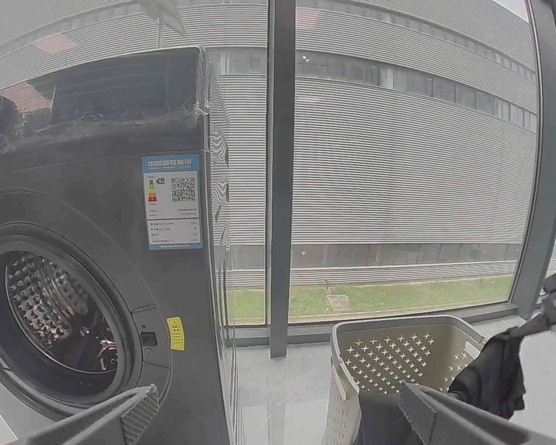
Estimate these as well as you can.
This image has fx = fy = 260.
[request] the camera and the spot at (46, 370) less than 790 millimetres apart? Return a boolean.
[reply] true
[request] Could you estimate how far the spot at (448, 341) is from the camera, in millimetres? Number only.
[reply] 580
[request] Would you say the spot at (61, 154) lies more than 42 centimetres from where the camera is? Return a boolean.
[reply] false
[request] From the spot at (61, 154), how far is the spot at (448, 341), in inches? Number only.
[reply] 34.9
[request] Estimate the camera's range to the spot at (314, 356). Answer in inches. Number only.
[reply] 37.2
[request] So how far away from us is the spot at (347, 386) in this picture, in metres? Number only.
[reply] 0.403
